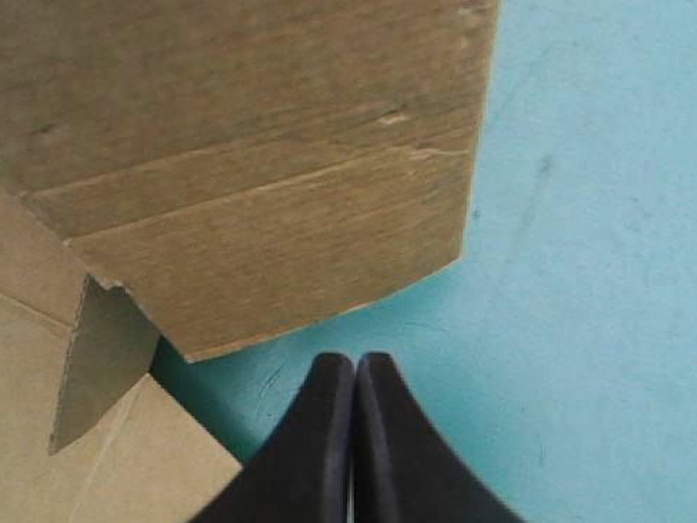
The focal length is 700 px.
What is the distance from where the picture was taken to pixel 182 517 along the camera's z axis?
11.76 inches

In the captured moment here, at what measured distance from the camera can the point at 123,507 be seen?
30.0 cm

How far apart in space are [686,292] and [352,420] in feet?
0.79

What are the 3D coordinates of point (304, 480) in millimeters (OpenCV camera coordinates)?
(-5, 25, 81)

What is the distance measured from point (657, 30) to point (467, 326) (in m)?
0.16

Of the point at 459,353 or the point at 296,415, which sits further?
the point at 459,353

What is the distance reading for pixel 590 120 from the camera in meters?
0.31

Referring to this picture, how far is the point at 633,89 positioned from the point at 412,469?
0.28 m

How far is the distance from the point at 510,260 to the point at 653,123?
0.09 meters

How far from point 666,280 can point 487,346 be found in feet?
0.26

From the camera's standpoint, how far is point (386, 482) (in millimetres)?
82

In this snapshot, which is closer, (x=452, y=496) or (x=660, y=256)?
(x=452, y=496)

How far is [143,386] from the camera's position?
0.31 metres

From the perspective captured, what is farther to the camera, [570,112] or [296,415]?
[570,112]

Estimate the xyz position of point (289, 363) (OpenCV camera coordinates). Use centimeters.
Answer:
(-2.6, 4.4, 31.1)

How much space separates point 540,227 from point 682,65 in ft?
0.32

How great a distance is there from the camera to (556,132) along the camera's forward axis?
313 millimetres

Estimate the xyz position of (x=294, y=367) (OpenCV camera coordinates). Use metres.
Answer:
(-0.023, 0.046, 0.311)

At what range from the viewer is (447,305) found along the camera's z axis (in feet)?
1.01

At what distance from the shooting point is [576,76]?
0.32 metres

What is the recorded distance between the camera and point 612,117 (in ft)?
1.02
